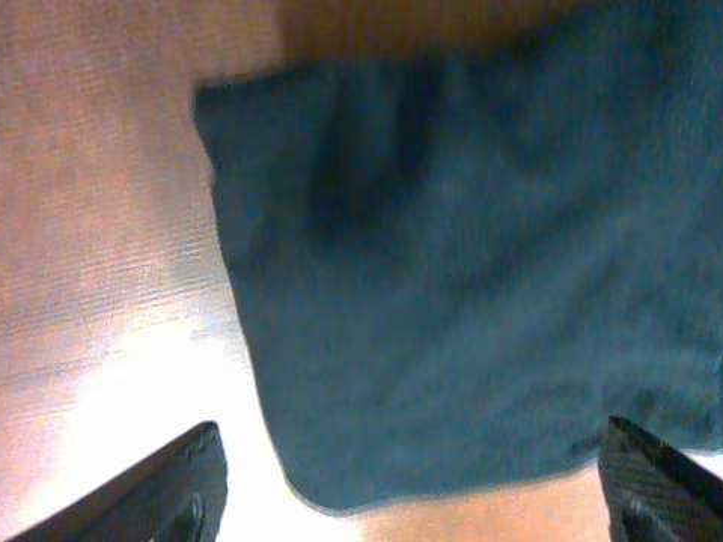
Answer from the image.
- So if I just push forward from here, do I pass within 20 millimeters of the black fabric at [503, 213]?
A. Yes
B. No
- B
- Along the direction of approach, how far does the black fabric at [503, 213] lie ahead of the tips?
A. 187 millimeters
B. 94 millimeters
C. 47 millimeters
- B
